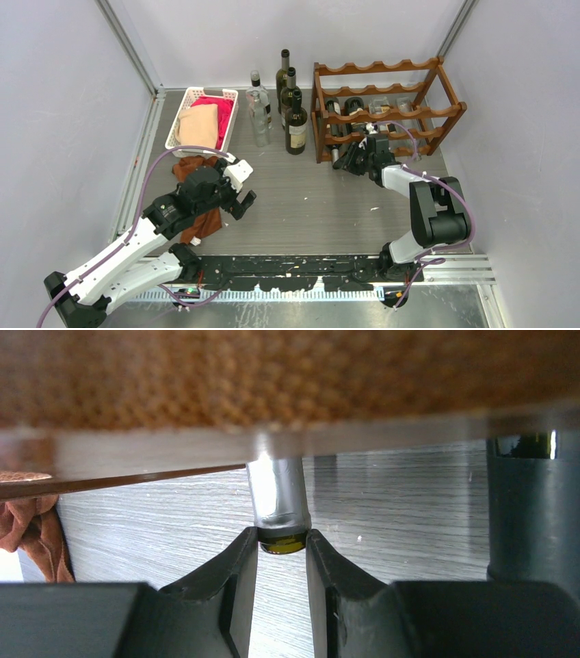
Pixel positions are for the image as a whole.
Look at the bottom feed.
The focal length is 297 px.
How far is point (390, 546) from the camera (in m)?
0.16
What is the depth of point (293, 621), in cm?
20.4
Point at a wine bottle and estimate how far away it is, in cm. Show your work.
Pixel: (277, 494)
Endpoints: (253, 507), (306, 500)
Size in pixels = √((306 - 253)² + (507 - 500)²) = 53 px
Physical size ≈ 2.4 cm
Depth = focal length · physical size / size in pixels = 297 · 2.4 / 53 = 13.4 cm
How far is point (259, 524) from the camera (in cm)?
13.8
